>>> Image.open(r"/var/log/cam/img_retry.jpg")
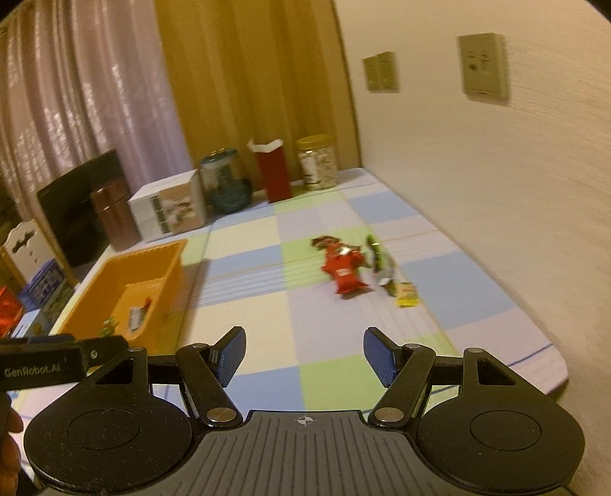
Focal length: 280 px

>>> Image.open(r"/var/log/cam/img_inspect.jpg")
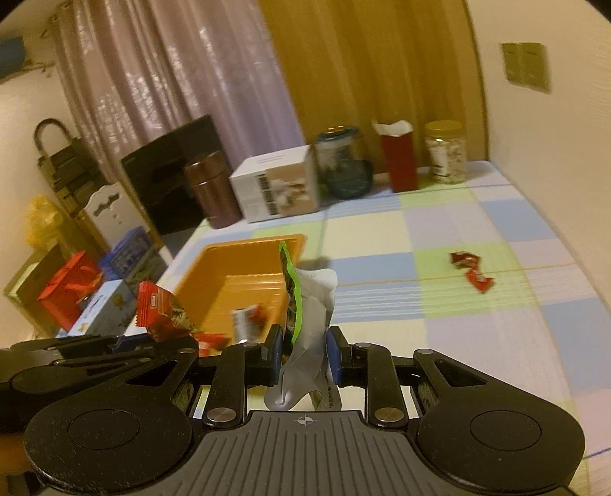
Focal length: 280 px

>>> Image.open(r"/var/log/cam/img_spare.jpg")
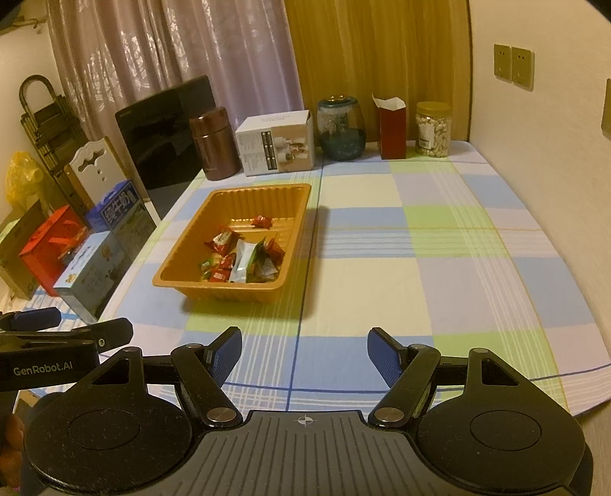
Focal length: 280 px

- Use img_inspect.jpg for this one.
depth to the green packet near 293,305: 14.6cm
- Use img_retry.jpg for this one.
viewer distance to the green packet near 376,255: 40.8cm
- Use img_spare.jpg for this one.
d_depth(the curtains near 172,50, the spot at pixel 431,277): 80.1cm
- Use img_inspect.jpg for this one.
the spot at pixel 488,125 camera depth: 57.5cm
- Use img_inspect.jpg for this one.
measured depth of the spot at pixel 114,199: 130.2cm
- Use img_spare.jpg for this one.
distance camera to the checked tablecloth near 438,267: 40.7cm
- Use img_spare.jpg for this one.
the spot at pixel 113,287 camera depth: 83.3cm
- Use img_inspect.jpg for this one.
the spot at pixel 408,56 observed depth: 51.9cm
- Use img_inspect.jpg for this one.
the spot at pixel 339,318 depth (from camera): 39.9cm
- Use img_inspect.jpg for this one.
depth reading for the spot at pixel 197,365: 8.2cm
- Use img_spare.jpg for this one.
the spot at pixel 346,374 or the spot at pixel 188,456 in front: The spot at pixel 188,456
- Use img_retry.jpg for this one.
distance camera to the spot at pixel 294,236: 57.2cm
